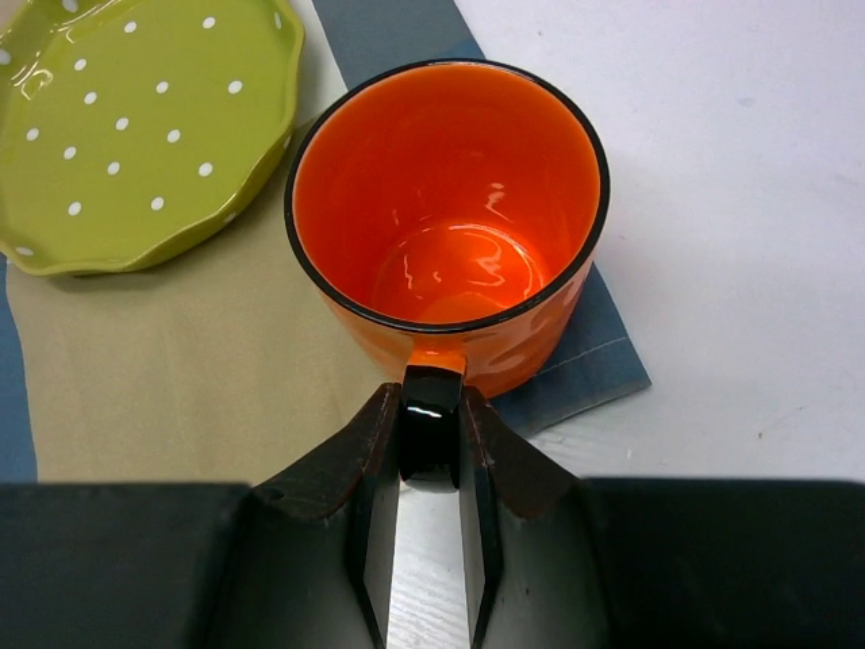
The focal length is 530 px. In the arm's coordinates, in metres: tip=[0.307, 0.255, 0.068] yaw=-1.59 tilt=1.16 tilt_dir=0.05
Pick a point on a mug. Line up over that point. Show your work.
Mug: at (449, 188)
Where the gripper would land: (427, 396)
Offset right in the image ≈ 0.005 m
Offset up in the image ≈ 0.075 m
Image right, in the arm's axes = (cos(yaw), sin(yaw)) = (cos(-1.59), sin(-1.59)) = (-0.019, -1.000)
Image up, in the arm's axes = (-sin(yaw), cos(yaw)) = (1.000, -0.019)
Move = offset right × image right + offset up × image up = 0.005 × (-0.019, -1.000) + 0.075 × (1.000, -0.019) = (0.075, -0.006) m
Goal = tip + move = (0.307, 0.255) + (0.075, -0.006) = (0.382, 0.249) m
Distance to move = √(0.075² + (-0.006)²) = 0.075 m
Lined up already (within 0.02 m)? 0.075 ≥ 0.02, so no
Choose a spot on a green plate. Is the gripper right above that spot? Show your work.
Green plate: at (149, 108)
Where the gripper would land: (427, 396)
Offset right in the image ≈ -0.157 m
Offset up in the image ≈ 0.163 m
Image right, in the arm's axes = (cos(yaw), sin(yaw)) = (cos(-1.59), sin(-1.59)) = (-0.019, -1.000)
Image up, in the arm's axes = (-sin(yaw), cos(yaw)) = (1.000, -0.019)
Move = offset right × image right + offset up × image up = -0.157 × (-0.019, -1.000) + 0.163 × (1.000, -0.019) = (0.166, 0.154) m
Goal = tip + move = (0.307, 0.255) + (0.166, 0.154) = (0.473, 0.409) m
Distance to move = √(0.166² + 0.154²) = 0.226 m
Lined up (within 0.02 m)? 0.226 ≥ 0.02, so no
